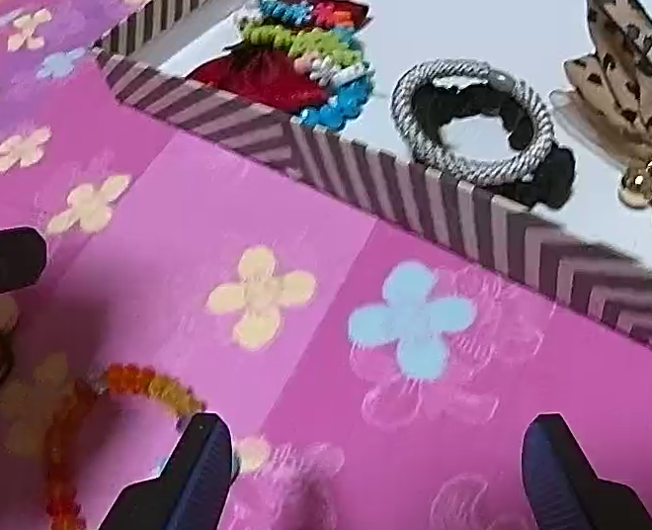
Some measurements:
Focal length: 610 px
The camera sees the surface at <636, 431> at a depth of 15 centimeters.
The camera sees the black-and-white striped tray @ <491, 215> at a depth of 17 centimeters.
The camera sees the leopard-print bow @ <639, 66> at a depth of 19 centimeters.
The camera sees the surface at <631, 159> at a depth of 20 centimeters.
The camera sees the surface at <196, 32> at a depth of 33 centimeters.
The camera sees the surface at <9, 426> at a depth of 20 centimeters.
